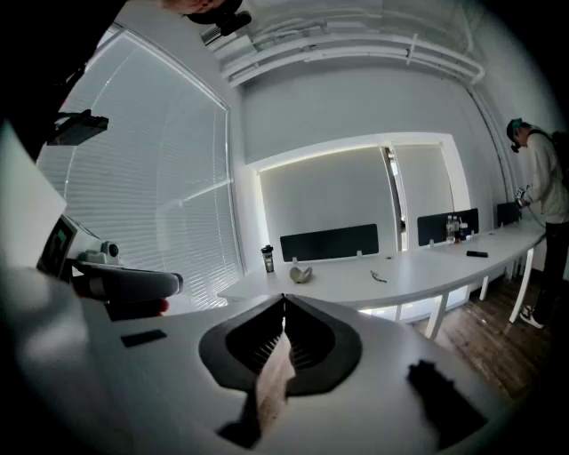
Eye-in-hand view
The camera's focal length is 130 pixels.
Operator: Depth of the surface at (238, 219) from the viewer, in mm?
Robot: about 1091 millimetres
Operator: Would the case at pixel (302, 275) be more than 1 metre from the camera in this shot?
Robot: no
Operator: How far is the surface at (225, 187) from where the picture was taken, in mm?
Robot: about 1032 millimetres
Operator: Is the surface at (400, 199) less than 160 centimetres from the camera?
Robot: yes
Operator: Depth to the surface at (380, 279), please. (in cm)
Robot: about 58.7 centimetres
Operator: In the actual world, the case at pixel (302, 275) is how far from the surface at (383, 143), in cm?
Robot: about 145.3 centimetres
